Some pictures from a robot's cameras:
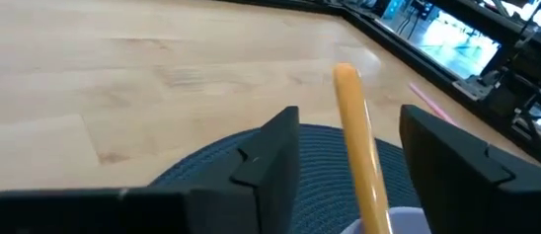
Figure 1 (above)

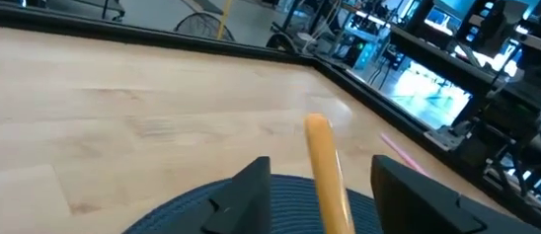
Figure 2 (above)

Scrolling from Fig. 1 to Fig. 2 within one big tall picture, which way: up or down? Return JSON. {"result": "up"}
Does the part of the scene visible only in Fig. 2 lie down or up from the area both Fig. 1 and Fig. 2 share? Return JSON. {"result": "up"}
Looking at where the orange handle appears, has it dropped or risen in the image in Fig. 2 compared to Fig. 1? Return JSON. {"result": "dropped"}
